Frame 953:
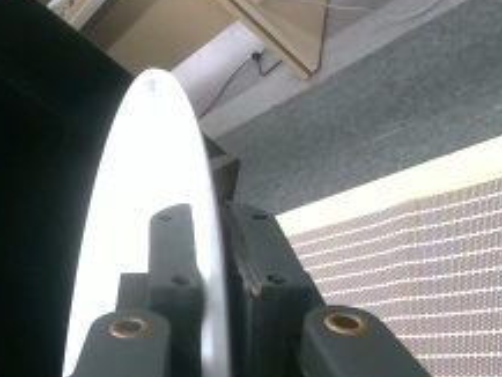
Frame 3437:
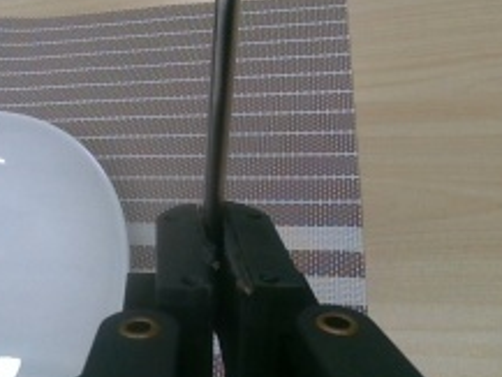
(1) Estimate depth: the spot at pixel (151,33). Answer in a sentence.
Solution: Relative to the camera, the spot at pixel (151,33) sits at a depth of 1.0 ft.
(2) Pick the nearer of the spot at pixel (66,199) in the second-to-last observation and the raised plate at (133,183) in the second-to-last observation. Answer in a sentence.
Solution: Between the spot at pixel (66,199) in the second-to-last observation and the raised plate at (133,183) in the second-to-last observation, the one closer to the camera is the raised plate at (133,183) in the second-to-last observation.
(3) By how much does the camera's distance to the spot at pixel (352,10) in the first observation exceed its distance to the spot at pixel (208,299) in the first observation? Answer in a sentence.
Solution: The spot at pixel (352,10) in the first observation sits deeper in the scene than the spot at pixel (208,299) in the first observation, by 5.7 ft.
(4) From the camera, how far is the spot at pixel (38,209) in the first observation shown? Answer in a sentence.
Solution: The spot at pixel (38,209) in the first observation shown sits 4.7 ft from the camera.
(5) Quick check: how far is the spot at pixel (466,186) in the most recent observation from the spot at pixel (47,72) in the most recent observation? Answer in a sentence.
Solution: The distance of the spot at pixel (466,186) in the most recent observation from the spot at pixel (47,72) in the most recent observation is about 0.7 ft.
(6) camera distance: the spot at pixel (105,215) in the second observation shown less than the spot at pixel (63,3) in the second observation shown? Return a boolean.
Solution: true
